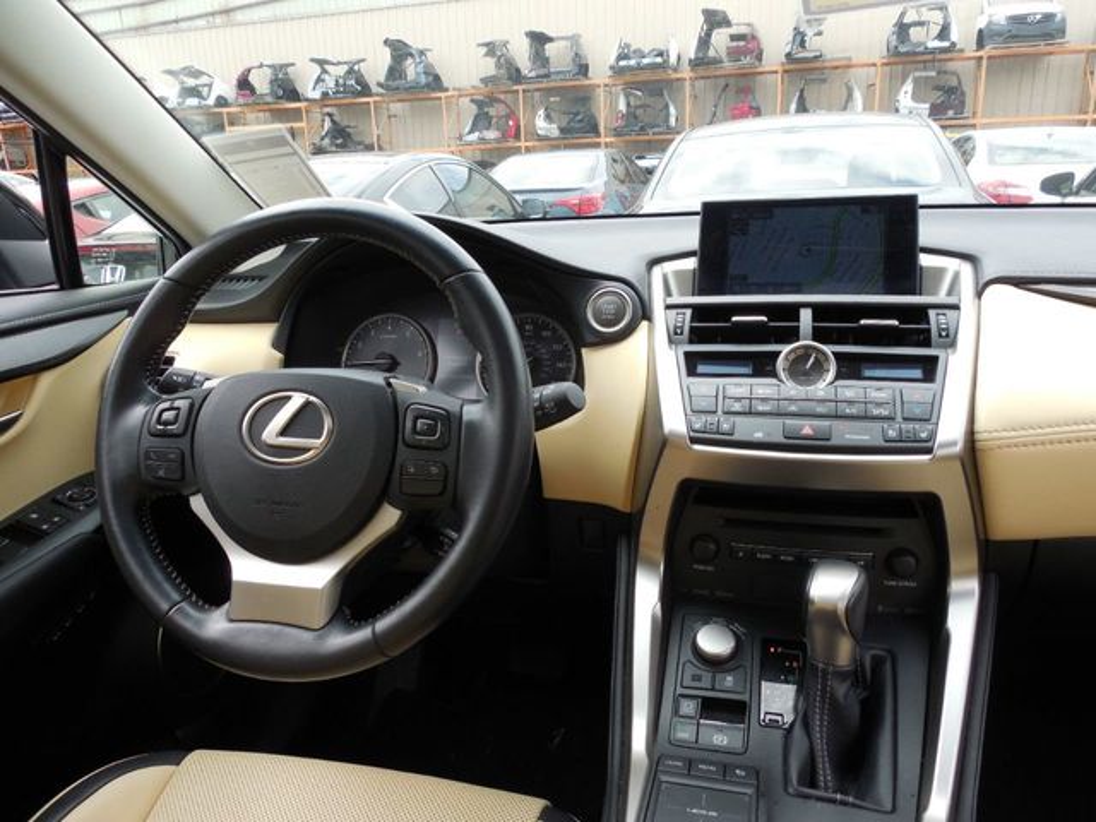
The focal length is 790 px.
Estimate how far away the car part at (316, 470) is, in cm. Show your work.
Endpoints: (319, 197), (319, 680)
Actual size ≈ 38.5 cm
Size in pixels = 680 − 197 = 483 px
Distance = focal length × actual size ÷ size in pixels = 790 × 38.5 ÷ 483 = 63.0 cm
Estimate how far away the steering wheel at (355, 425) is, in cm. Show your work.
Endpoints: (319, 197), (319, 682)
Actual size ≈ 38.6 cm
Size in pixels = 682 − 197 = 485 px
Distance = focal length × actual size ÷ size in pixels = 790 × 38.6 ÷ 485 = 62.9 cm
